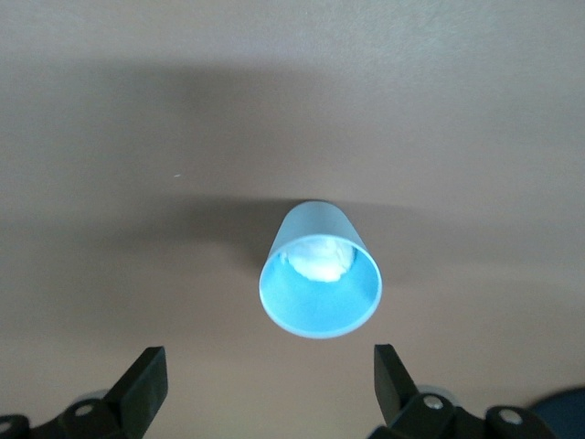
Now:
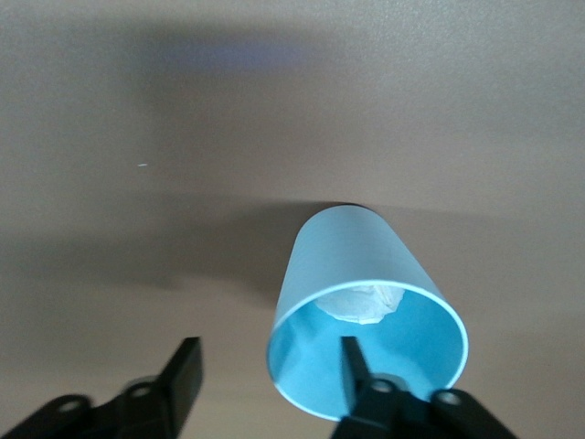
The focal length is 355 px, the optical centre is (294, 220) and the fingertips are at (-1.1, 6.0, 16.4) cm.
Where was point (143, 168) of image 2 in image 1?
[177, 178]
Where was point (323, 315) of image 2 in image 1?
[300, 277]
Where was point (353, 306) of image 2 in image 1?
[320, 269]
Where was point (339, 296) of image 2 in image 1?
[310, 261]
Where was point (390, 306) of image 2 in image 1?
[346, 268]
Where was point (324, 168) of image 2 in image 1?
[301, 175]
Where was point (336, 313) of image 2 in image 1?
[309, 275]
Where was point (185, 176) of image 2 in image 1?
[206, 183]
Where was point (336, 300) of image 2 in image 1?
[308, 264]
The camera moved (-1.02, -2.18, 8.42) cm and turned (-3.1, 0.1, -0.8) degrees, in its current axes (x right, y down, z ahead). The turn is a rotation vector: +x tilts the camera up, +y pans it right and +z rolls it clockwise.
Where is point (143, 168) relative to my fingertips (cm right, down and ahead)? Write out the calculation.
Same point in image 1: (177, 178)
Lens distortion: small
Without the rotation = (177, 178) rotated by (3.1, -0.1, 0.8) degrees = (176, 157)
Parallax in x = 176 - 143 = 33 px
Pixels from centre = 176 - 294 = -118 px
Depth = (focal length × move right - pixels from centre × move ahead) / parallax = (355 × (-1.02) - (-118) × 8.42) / 33 = (-362.1 - (-993.56)) / 33 = 631.46 / 33 = 19.1 cm
Right of the camera = (x - centre x) × depth / focal length = (143 - 294) × 19.1 / 355 = -8.1 cm
Down from the camera = (y - centre y) × depth / focal length = (168 - 220) × 19.1 / 355 = -2.8 cm
From the fingertips = (right, down, depth) - fingertips = (-8.1, -2.8, 19.1) - (-1.1, 6.0, 16.4) = (-7.0, -8.8, 2.7) cm
Between the fingers? no
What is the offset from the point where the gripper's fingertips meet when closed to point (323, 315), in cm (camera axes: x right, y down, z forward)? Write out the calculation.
Same point in image 1: (300, 277)
Lens distortion: small
Without the rotation = (300, 277) rotated by (3.1, -0.1, 0.8) degrees = (299, 258)
Parallax in y = 258 - 315 = -57 px
Pixels from centre = 258 - 220 = 38 px
Depth = (focal length × move down - pixels from centre × move ahead) / parallax = (355 × (-2.18) - 38 × 8.42) / (-57) = (-773.9 - 319.96) / (-57) = -1093.86 / (-57) = 19.2 cm
Right of the camera = (x - centre x) × depth / focal length = (323 - 294) × 19.2 / 355 = 1.6 cm
Down from the camera = (y - centre y) × depth / focal length = (315 - 220) × 19.2 / 355 = 5.1 cm
From the fingertips = (right, down, depth) - fingertips = (1.6, 5.1, 19.2) - (-1.1, 6.0, 16.4) = (2.7, -0.9, 2.8) cm
Between the fingers? no
